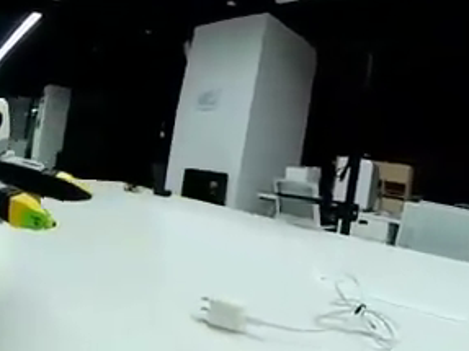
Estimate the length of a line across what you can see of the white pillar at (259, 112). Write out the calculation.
Actual span ≈ 131.2 cm
Edge pixels: (180, 99), (306, 120)
Span in pixels = √((306 - 180)² + (120 - 99)²) = 128 px
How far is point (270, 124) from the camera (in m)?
3.17
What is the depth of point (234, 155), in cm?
293.6
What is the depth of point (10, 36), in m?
3.10
